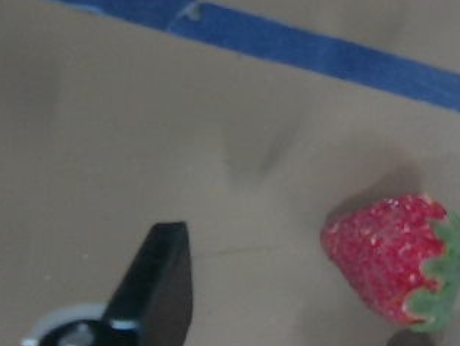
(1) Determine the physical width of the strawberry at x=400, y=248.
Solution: Around 3.0 centimetres across.
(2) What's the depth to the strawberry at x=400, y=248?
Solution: I'd say 16.0 centimetres.
